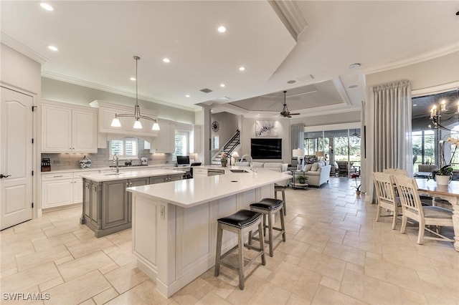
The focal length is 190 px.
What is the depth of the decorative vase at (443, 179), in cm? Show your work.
Edges: (435, 178), (450, 178)
Actual size ≈ 25.0 cm
Apparent size = 450 - 435 = 15 px
Depth = focal length * actual size / apparent size = 190 * 25.0 / 15 = 316.7 cm
